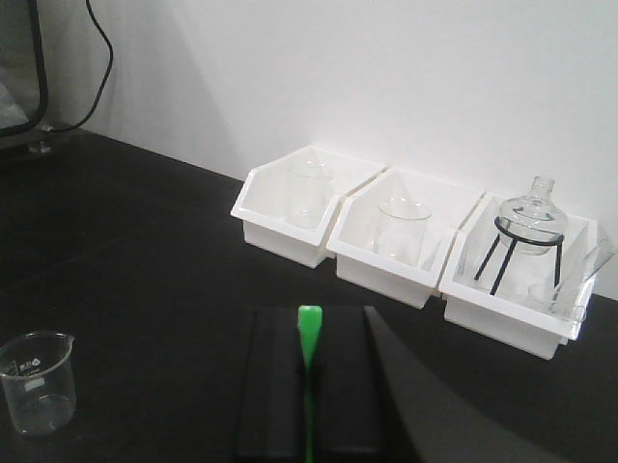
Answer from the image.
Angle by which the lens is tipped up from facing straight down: 62°
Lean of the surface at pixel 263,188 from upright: 13°
